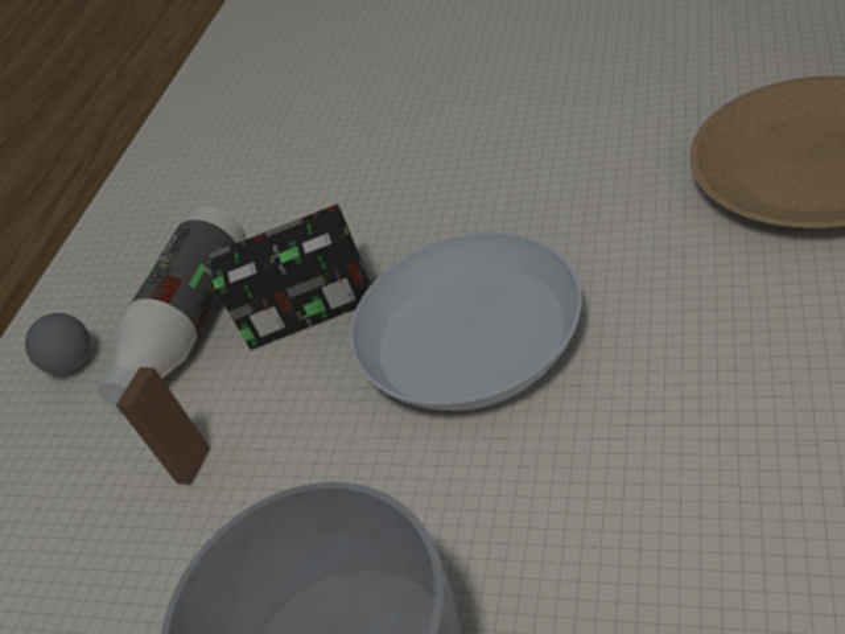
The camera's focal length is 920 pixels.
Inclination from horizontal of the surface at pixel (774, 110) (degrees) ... 24 deg
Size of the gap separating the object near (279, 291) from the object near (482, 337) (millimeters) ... 7 millimetres
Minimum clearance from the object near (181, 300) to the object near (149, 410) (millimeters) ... 42 millimetres
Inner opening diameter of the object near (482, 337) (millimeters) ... 140 millimetres
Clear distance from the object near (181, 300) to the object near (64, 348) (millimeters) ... 35 millimetres
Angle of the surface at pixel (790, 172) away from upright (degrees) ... 90 deg
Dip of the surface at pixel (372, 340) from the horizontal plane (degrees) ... 55 deg
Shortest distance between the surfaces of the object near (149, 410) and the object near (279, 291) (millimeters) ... 79 millimetres
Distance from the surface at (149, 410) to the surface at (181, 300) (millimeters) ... 118 millimetres
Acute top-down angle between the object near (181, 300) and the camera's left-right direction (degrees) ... 76 deg
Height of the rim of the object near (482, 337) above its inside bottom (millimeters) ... 20 millimetres
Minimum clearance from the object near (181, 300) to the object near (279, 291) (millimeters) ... 15 millimetres
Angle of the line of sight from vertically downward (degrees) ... 47 deg
